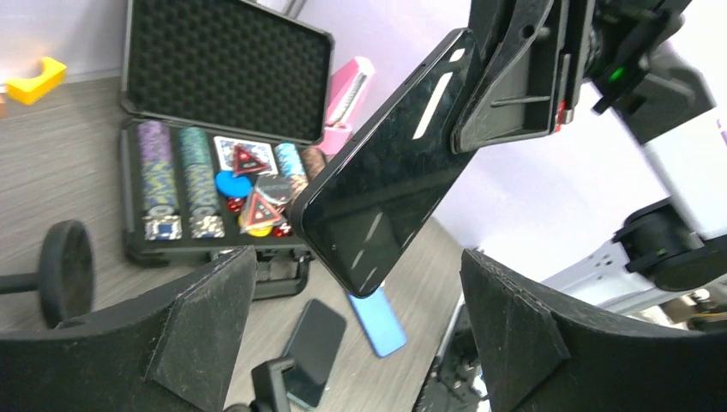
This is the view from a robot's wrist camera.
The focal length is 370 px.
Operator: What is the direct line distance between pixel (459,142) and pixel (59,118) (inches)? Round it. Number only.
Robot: 22
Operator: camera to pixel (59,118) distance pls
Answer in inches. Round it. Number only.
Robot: 20
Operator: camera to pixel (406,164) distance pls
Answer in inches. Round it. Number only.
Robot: 7
